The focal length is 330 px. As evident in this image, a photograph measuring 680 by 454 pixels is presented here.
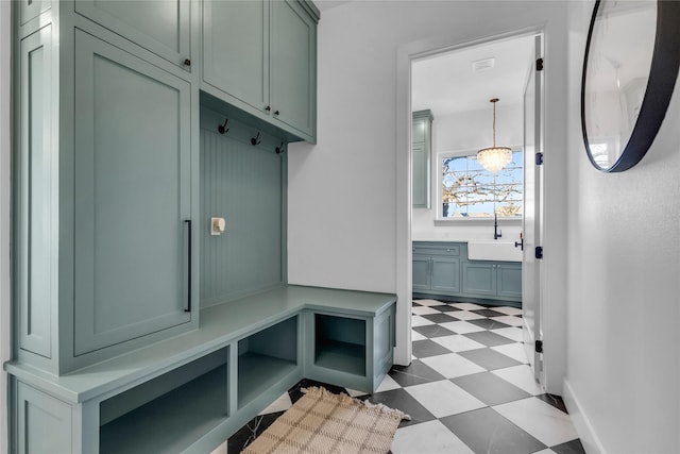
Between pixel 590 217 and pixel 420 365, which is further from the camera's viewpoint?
pixel 420 365

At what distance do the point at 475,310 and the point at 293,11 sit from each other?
11.5 feet

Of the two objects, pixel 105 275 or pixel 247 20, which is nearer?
pixel 105 275

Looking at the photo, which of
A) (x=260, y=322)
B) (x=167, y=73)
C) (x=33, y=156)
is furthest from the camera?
(x=260, y=322)

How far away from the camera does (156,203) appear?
139 cm

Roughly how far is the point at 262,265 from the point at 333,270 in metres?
0.53

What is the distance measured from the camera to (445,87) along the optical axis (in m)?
4.12

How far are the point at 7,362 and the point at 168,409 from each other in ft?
2.21

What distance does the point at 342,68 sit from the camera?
2.52 meters

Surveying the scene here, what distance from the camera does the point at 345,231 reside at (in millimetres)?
2518

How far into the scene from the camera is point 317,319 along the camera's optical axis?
249 centimetres

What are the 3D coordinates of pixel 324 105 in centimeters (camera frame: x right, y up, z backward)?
(-12, 94, -259)

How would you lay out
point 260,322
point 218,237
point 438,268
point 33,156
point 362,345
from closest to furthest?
point 33,156 → point 260,322 → point 218,237 → point 362,345 → point 438,268

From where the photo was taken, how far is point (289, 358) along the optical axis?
2.20m

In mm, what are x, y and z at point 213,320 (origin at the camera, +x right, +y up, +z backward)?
(-658, -484, -1723)

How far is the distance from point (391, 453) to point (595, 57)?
184 cm

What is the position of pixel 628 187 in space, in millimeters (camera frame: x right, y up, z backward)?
(939, 128, -1083)

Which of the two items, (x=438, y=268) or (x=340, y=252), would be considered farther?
(x=438, y=268)

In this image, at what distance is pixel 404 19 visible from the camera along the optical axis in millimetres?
2334

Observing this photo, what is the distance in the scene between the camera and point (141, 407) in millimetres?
1622

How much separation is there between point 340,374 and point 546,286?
52.9 inches

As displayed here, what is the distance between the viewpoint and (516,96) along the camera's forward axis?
171 inches

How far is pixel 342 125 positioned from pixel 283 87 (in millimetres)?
519
